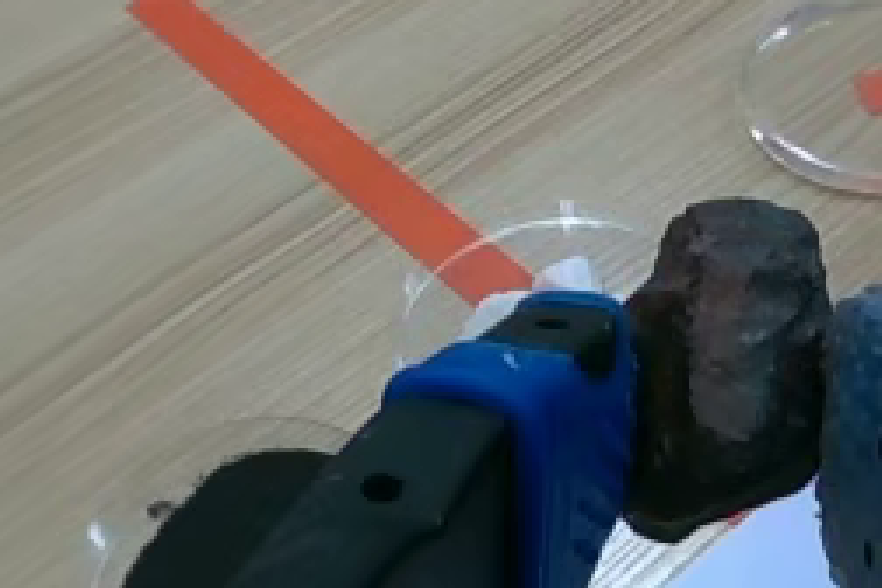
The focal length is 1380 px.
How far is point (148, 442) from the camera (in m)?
0.377
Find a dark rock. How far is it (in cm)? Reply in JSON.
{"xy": [736, 306], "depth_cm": 15.1}
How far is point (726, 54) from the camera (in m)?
0.458
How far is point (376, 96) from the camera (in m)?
0.461
